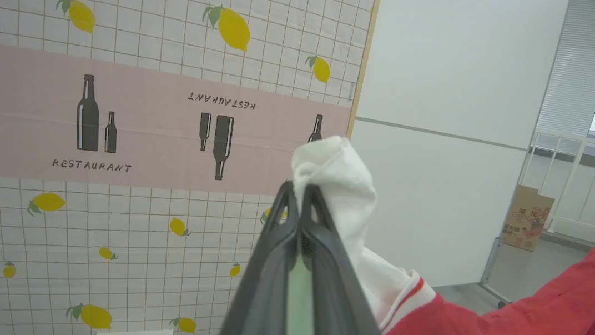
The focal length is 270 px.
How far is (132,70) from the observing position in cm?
62.0

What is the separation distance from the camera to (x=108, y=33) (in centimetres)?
58.4

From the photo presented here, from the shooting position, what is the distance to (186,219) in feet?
2.466

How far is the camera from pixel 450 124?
1.229m

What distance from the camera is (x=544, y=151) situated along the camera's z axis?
8.944 ft

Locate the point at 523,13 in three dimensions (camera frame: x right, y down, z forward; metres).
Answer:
(1.034, -0.706, 1.230)

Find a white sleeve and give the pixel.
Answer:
(333,169)

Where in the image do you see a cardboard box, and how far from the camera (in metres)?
(527, 219), 2.344 metres

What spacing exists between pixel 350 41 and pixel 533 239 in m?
2.675

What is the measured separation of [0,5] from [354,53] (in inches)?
32.87

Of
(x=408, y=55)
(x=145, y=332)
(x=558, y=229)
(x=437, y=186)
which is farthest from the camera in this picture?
(x=558, y=229)

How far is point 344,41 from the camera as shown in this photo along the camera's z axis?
0.791 metres

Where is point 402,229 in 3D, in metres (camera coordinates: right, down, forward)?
(0.494, 0.290, 1.283)

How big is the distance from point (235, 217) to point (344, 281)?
30.44 inches

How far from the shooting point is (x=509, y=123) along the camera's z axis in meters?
1.368

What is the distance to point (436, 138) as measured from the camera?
1.218 m

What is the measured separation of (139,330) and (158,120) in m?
0.643

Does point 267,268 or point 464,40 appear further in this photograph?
point 464,40

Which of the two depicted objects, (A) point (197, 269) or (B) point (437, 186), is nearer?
(A) point (197, 269)
